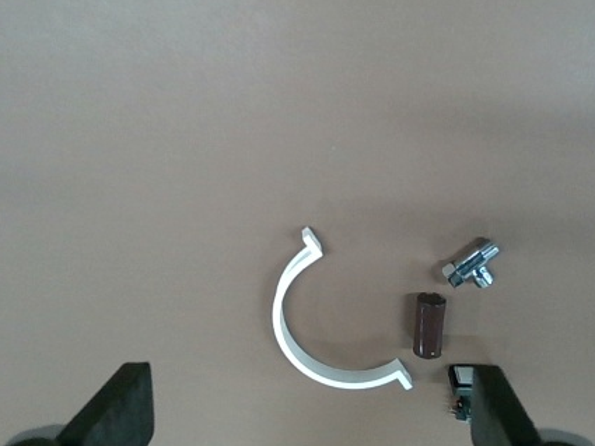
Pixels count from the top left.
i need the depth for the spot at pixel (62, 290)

It's about 0.576 meters away.

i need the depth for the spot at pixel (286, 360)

It's about 0.584 meters away.

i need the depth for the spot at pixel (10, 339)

It's about 0.597 meters away.

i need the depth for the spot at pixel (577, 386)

It's about 0.574 meters away.

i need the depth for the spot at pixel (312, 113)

It's about 0.506 meters away.

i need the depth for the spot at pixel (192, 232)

It's about 0.549 meters away.

